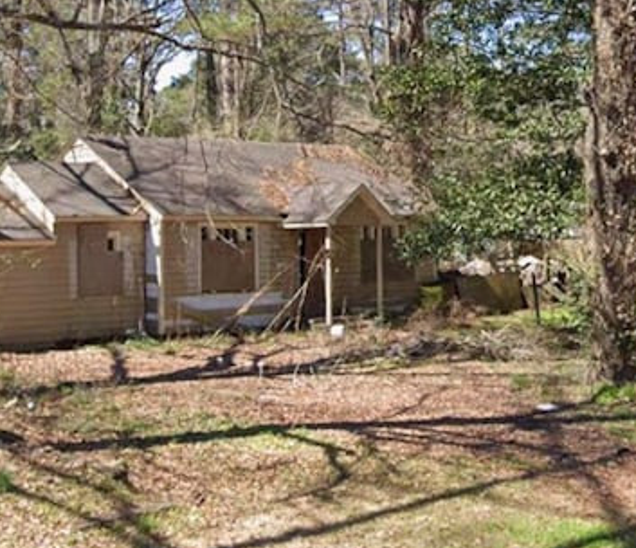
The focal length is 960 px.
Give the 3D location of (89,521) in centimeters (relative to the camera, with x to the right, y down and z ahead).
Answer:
(-162, 176, 686)

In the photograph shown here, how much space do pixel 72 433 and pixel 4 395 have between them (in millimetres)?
2623

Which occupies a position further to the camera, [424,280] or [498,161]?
[424,280]

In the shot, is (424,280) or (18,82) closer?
(18,82)

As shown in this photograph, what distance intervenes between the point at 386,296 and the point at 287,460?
14268 millimetres

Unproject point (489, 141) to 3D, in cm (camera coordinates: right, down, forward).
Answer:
(293, -227, 1647)

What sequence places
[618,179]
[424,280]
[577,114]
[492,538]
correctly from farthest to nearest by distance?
[424,280] → [577,114] → [618,179] → [492,538]

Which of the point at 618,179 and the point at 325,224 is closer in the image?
the point at 618,179

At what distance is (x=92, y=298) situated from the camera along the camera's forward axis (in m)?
18.4

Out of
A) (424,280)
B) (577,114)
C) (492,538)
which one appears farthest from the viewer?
(424,280)

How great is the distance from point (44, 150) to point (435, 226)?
50.0 feet

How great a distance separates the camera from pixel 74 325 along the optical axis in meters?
18.1

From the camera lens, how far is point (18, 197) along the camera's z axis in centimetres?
1827

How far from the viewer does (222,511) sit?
7044mm

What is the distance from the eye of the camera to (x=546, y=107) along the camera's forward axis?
1560cm

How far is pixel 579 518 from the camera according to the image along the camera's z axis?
667 cm

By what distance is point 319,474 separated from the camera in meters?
7.97

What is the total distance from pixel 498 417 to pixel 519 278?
12661 millimetres

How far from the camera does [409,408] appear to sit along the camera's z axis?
10.9m

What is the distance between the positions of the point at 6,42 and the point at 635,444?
26.8 feet

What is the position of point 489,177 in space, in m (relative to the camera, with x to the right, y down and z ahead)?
(2.82, -1.58, 15.82)

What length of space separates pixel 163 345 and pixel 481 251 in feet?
19.2

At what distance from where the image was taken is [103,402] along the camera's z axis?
1138 centimetres
